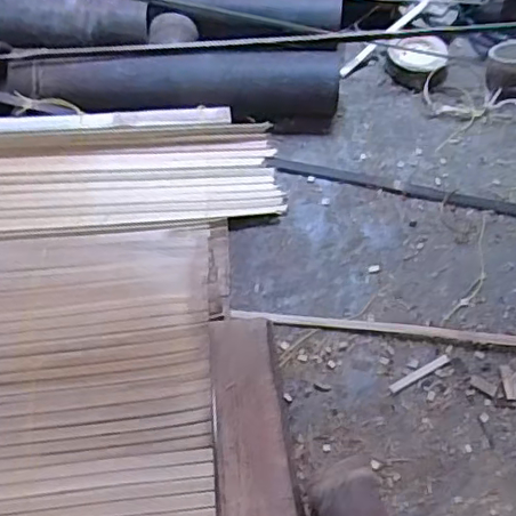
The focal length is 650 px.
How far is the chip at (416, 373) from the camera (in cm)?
68.3
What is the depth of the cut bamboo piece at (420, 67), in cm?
84.6
